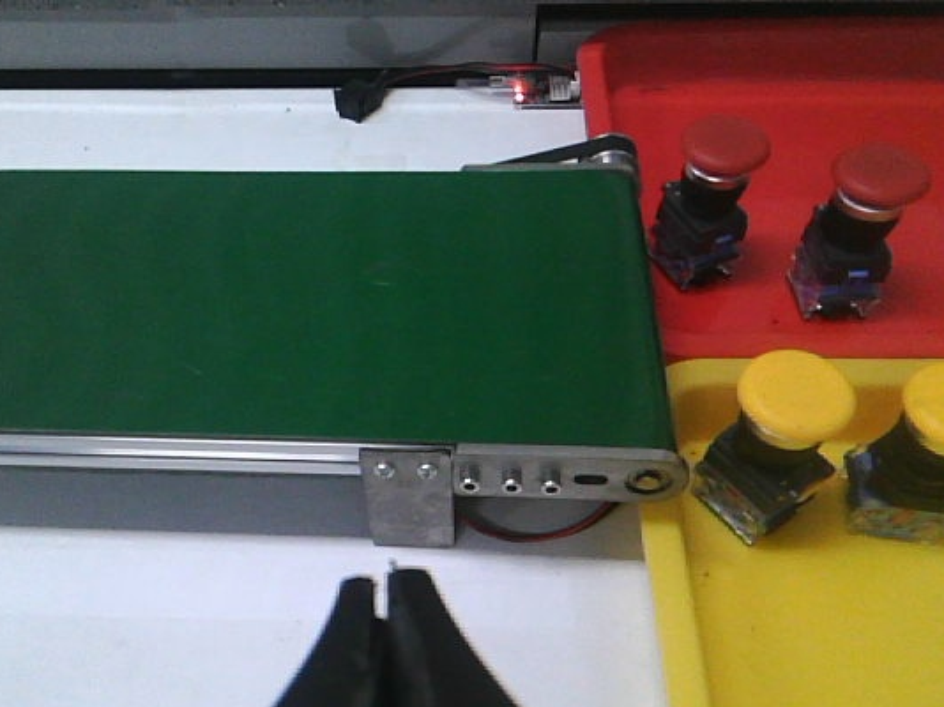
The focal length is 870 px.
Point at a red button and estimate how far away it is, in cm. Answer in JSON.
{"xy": [723, 145], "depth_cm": 37.9}
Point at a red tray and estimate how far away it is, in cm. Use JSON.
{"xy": [829, 87], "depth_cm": 51.7}
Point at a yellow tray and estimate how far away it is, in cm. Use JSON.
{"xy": [805, 637], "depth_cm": 32.4}
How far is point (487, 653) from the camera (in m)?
0.332
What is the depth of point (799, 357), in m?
0.307
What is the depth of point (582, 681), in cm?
32.3
